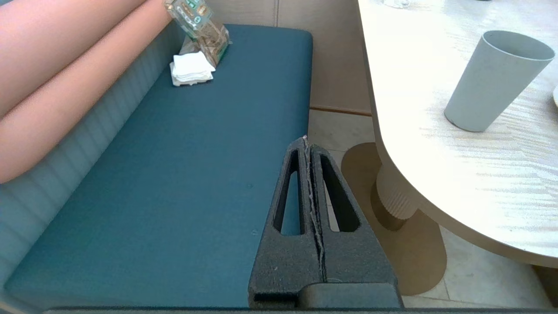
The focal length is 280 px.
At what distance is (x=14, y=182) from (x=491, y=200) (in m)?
0.779

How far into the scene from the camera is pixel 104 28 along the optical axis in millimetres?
656

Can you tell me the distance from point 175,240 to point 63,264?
0.207m

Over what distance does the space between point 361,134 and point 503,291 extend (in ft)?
3.001

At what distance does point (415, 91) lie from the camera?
0.455 meters

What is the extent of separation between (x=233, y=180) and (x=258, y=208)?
0.101 m

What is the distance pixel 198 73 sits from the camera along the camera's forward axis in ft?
3.139

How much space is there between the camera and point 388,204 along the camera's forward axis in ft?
3.601

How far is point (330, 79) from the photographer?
5.190 ft

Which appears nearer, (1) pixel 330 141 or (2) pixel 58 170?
(2) pixel 58 170

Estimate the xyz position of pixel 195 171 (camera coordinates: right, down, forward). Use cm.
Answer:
(-21.1, 2.7, 71.0)

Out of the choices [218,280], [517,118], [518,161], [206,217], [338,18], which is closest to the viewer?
[518,161]

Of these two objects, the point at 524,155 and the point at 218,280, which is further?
the point at 218,280

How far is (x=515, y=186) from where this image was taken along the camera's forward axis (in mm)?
330

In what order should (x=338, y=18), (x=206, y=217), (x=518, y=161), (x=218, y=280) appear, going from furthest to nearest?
(x=338, y=18) > (x=206, y=217) > (x=218, y=280) > (x=518, y=161)

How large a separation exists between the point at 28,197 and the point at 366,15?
83.5 cm

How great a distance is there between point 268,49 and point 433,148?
951 millimetres

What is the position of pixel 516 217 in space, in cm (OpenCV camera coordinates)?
(25.2, 6.1, 30.0)

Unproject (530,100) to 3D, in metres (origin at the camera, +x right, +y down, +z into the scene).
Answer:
(0.409, -0.098, 0.461)

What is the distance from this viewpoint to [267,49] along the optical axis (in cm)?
117.7

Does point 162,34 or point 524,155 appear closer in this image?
point 524,155

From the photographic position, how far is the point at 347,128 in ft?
5.314

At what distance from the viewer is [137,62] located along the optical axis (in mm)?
877
